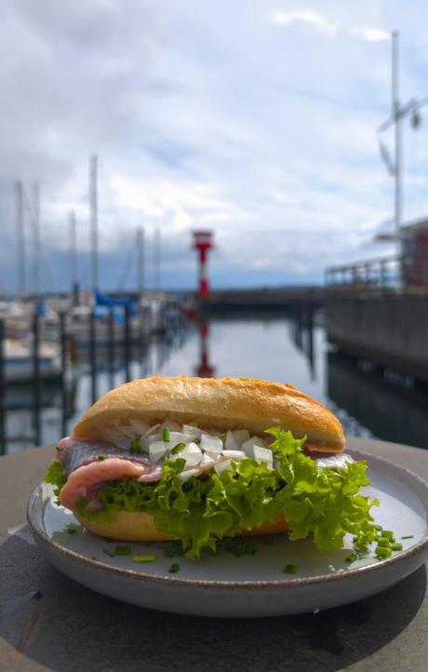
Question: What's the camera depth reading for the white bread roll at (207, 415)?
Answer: Roughly 0.538 m.

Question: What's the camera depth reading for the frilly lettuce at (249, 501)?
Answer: Roughly 0.483 m.

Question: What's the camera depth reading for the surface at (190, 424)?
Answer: Roughly 0.547 m.

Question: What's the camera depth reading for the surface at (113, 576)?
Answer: Roughly 0.439 m.

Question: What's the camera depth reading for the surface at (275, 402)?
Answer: Roughly 0.539 m.

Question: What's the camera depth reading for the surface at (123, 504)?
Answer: Roughly 0.504 m.

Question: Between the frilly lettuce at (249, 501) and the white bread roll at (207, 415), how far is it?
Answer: Roughly 0.071 m.

